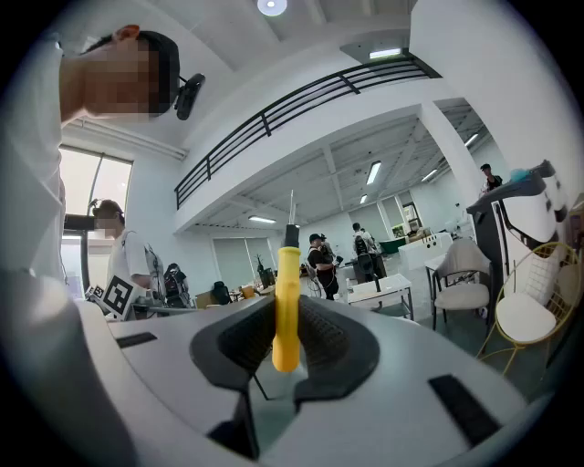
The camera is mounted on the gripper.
i need the depth for the screwdriver at (285, 302)
about 0.3 feet
Of the surface at (210, 243) and the surface at (258, 199), which is a longer way from the camera?
the surface at (210, 243)
Is it more than 4.2 feet from the camera to the surface at (209, 131)? Write 1 for yes and 0 for no.
1
Estimate depth: the surface at (309, 116).
about 5.0 feet
